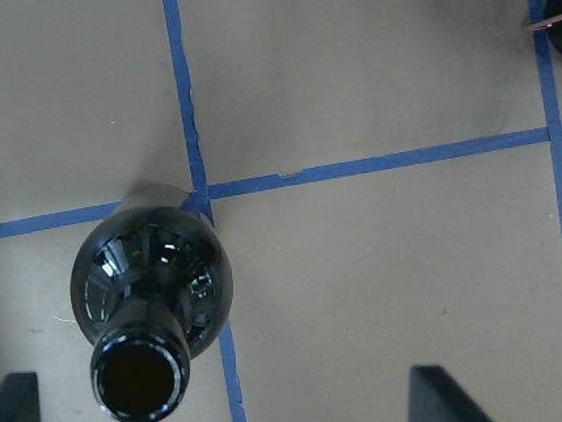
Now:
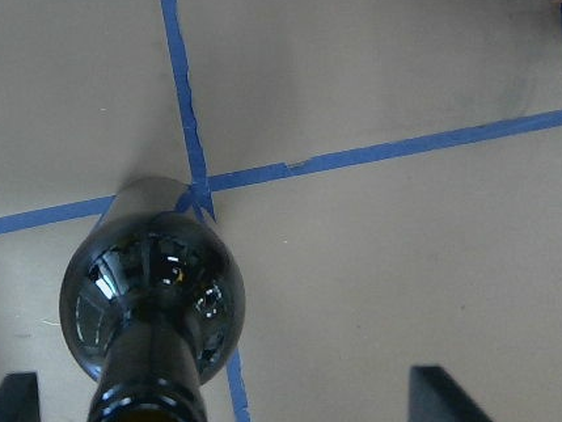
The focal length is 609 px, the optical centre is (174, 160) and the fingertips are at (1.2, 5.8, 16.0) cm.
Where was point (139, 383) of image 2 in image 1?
[134, 326]
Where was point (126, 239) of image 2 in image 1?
[129, 228]
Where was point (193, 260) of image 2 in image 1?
[187, 248]
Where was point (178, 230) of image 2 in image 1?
[176, 221]
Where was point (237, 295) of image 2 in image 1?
[226, 282]
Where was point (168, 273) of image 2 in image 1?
[165, 254]
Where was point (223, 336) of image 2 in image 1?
[211, 316]
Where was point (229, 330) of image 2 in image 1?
[217, 312]
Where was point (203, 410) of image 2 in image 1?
[185, 353]
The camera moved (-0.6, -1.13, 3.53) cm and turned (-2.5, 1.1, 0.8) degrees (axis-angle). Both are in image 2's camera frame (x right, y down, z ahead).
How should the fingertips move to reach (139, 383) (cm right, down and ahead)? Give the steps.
In image 1: (134, 326)
Lens distortion: small
Corrected for the turn = (134, 326) rotated by (2.5, -1.1, -0.8) degrees = (125, 299)
Shift in y = 299 - 383 = -84 px
Pixels from centre = 299 - 160 = 139 px
Depth = (focal length · move down - pixels from centre · move ahead) / shift = (609 · (-1.13) - 139 · 3.53) / (-84) = (-688.17 - 490.67) / (-84) = -1178.84 / (-84) = 14.0 cm
Right of the camera = (x - centre x) · depth / focal length = (139 - 174) · 14.0 / 609 = -0.8 cm
Down from the camera = (y - centre y) · depth / focal length = (383 - 160) · 14.0 / 609 = 5.1 cm
Offset = (right, down, depth) - fingertips = (-0.8, 5.1, 14.0) - (1.2, 5.8, 16.0) = (-2.0, -0.7, -2.0) cm
Between the fingers? yes
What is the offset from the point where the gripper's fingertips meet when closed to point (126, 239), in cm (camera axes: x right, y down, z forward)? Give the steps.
In image 1: (129, 228)
Lens distortion: small
Corrected for the turn = (129, 228) rotated by (2.5, -1.1, -0.8) degrees = (118, 202)
Shift in y = 202 - 239 = -37 px
Pixels from centre = 202 - 160 = 42 px
Depth = (focal length · move down - pixels from centre · move ahead) / shift = (609 · (-1.13) - 42 · 3.53) / (-37) = (-688.17 - 148.26) / (-37) = -836.43 / (-37) = 22.6 cm
Right of the camera = (x - centre x) · depth / focal length = (126 - 174) · 22.6 / 609 = -1.8 cm
Down from the camera = (y - centre y) · depth / focal length = (239 - 160) · 22.6 / 609 = 2.9 cm
Offset = (right, down, depth) - fingertips = (-1.8, 2.9, 22.6) - (1.2, 5.8, 16.0) = (-3.0, -2.9, 6.6) cm
Between the fingers? no
